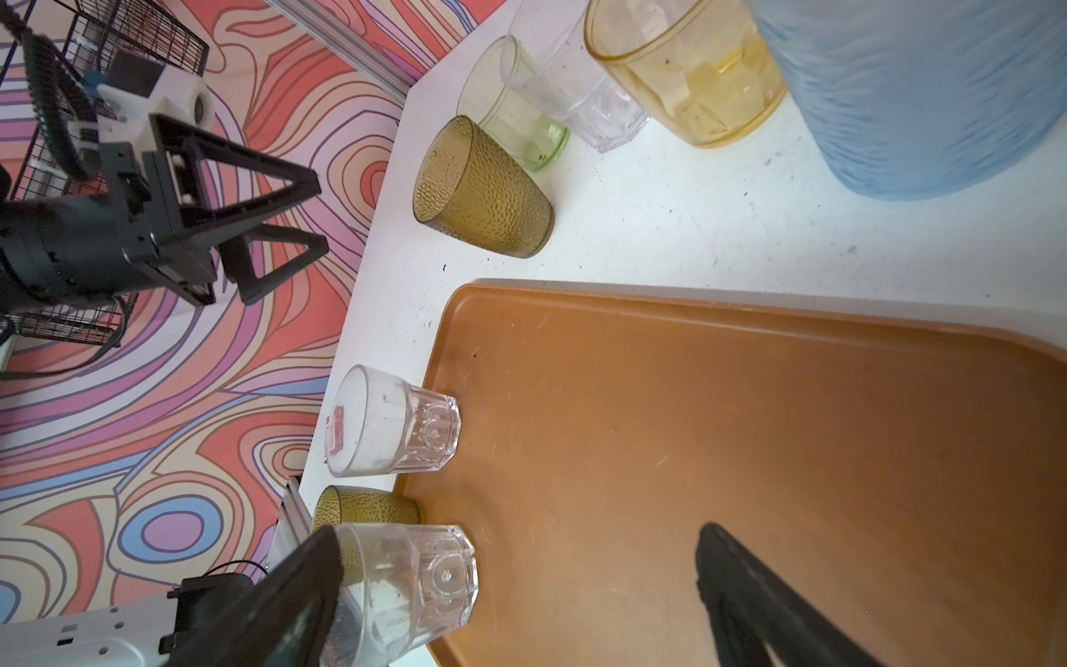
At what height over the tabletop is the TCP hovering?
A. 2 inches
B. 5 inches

B. 5 inches

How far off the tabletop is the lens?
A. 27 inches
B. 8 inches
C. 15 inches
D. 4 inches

B. 8 inches

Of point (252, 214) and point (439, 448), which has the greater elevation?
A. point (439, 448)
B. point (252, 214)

B. point (252, 214)

